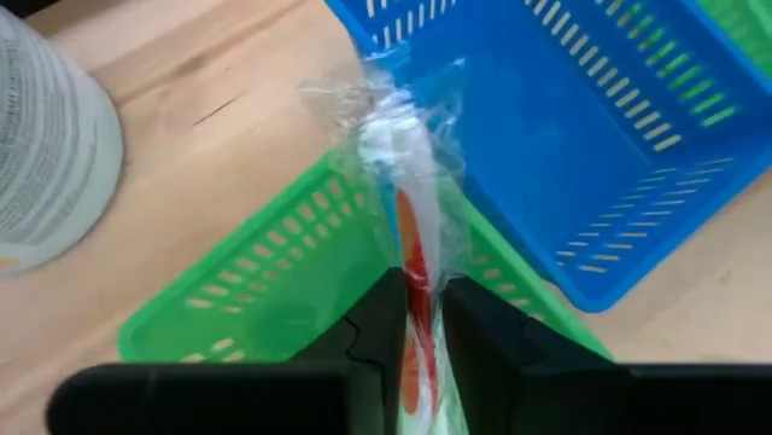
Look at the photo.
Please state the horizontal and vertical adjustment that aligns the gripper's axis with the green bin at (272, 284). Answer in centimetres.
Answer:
6 cm left / 3 cm down.
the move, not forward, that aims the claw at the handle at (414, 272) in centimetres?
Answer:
0 cm left / 1 cm up.
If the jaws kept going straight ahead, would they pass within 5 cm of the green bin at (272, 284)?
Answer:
No.
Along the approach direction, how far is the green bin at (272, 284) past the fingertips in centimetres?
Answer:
5 cm.
